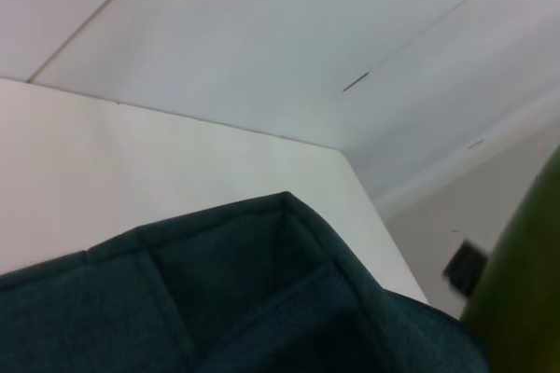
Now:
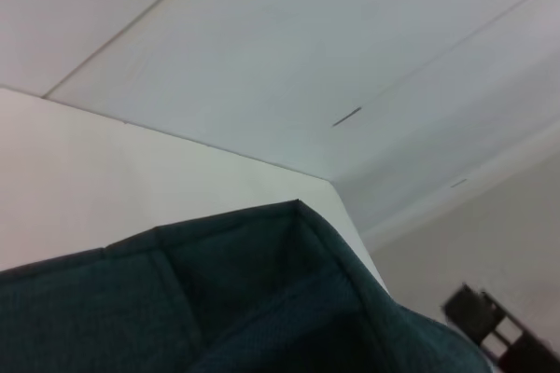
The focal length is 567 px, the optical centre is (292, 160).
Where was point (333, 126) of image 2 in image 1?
[339, 94]
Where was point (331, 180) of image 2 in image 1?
[342, 149]
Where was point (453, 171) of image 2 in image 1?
[468, 133]
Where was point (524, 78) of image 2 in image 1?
[539, 33]
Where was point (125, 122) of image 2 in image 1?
[118, 102]
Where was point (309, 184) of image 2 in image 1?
[318, 154]
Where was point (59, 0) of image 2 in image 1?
out of view
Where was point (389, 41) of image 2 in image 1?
[393, 2]
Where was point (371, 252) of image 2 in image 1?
[388, 217]
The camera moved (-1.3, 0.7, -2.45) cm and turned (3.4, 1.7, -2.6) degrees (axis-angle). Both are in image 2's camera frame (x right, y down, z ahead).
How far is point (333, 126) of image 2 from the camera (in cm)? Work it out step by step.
In image 1: (339, 94)
Lens distortion: small
Corrected for the turn = (339, 94) rotated by (-3.4, -1.7, 2.6) degrees = (324, 130)
Shift in x = 324 − 333 = -9 px, too small to triangulate
Estimated depth ≈ 74.3 cm
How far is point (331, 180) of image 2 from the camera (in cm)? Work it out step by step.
In image 1: (342, 149)
Lens distortion: small
Corrected for the turn = (342, 149) rotated by (-3.4, -1.7, 2.6) degrees = (325, 185)
Shift in x = 325 − 331 = -6 px, too small to triangulate
Estimated depth ≈ 94.2 cm
